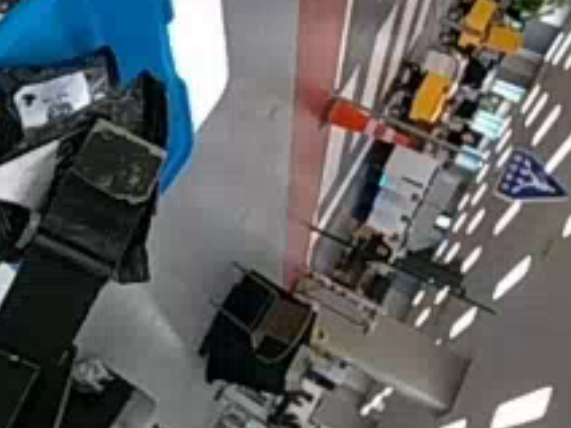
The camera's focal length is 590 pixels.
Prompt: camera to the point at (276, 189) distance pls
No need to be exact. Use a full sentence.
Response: The depth at the point at (276, 189) is 16 feet.

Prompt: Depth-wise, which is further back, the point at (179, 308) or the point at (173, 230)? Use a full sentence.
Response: When the point at (179, 308) and the point at (173, 230) are compared by camera distance, the farther is the point at (179, 308).

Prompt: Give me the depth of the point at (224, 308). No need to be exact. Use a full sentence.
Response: The depth of the point at (224, 308) is 16 feet.

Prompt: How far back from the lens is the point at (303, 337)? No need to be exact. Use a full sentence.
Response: From the viewpoint of this photo, the point at (303, 337) is 16 feet away.

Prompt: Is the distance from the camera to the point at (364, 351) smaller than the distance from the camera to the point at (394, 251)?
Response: yep

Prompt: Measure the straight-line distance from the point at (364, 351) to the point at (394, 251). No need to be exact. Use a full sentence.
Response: Measured point to point, the point at (364, 351) and the point at (394, 251) are 8 feet apart.

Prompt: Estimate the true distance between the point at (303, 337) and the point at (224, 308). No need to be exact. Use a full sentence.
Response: Measured in 3D, the distance from the point at (303, 337) to the point at (224, 308) is 2 feet.

